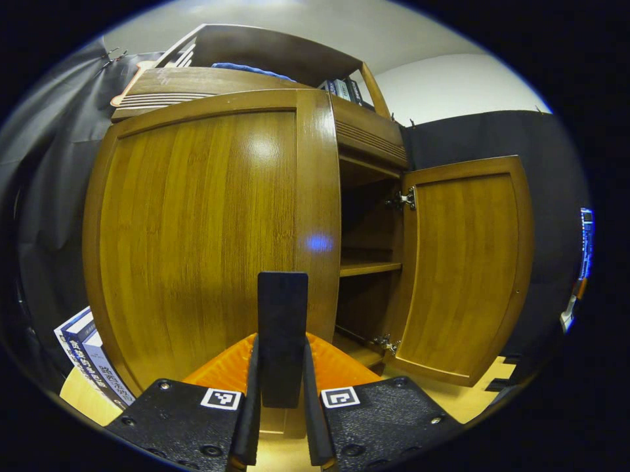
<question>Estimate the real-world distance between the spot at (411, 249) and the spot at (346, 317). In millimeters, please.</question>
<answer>289</answer>
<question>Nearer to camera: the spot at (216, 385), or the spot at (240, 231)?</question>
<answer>spot at (216, 385)</answer>
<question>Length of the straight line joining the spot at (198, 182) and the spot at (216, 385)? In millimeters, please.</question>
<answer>152</answer>
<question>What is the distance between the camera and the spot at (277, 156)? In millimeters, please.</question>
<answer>154</answer>
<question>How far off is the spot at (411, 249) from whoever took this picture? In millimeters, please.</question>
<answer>378</answer>
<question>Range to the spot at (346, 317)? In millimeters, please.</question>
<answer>534</answer>
